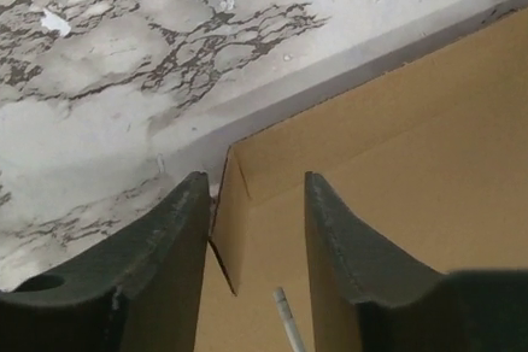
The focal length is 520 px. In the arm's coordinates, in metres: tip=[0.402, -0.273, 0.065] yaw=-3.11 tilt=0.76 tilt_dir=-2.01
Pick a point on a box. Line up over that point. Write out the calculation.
Box: pixel (508, 153)
Spot straight below the gripper: (211, 146)
Error right in the image: about 0.139 m
Error up in the image: about -0.017 m
Image right, in the arm's axes = (cos(yaw), sin(yaw)) = (cos(-3.11), sin(-3.11)) = (-1.000, -0.032)
Image up, in the arm's axes = (-sin(yaw), cos(yaw)) = (0.032, -1.000)
Move = error right * image right + error up * image up = 0.139 * (-1.000, -0.032) + (-0.017) * (0.032, -1.000) = (-0.140, 0.013) m
Goal = tip + move = (0.402, -0.273) + (-0.140, 0.013) = (0.262, -0.260) m
Length of the move = sqrt((-0.140)^2 + 0.013^2) = 0.141 m
Already lined up (within 0.02 m)? 0.141 >= 0.02, so no
